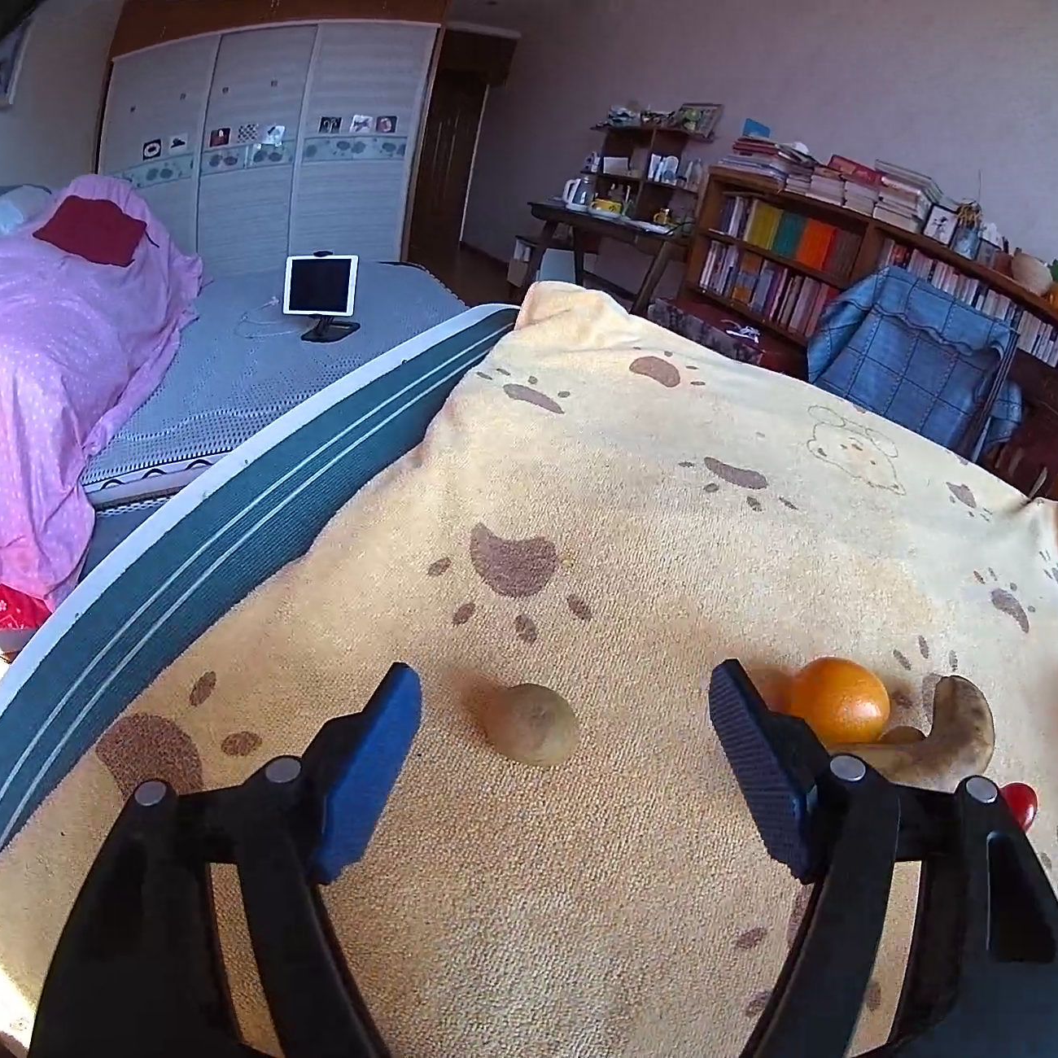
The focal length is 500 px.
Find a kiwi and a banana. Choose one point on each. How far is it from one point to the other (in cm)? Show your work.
Kiwi: pixel (530, 723), depth: about 14.1 cm
Banana: pixel (944, 732), depth: about 13.4 cm
Difference in the image plane: about 15.0 cm
Depth difference = 14.1 - 13.4 = 0.7 cm
Distance = sqrt(difference in the image plane^2 + depth difference^2) = sqrt(15.0^2 + 0.7^2) = 15.0 cm
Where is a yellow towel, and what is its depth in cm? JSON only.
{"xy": [651, 505], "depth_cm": 25.2}
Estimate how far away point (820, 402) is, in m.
0.413
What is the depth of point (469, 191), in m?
4.399
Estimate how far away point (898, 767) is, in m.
0.120
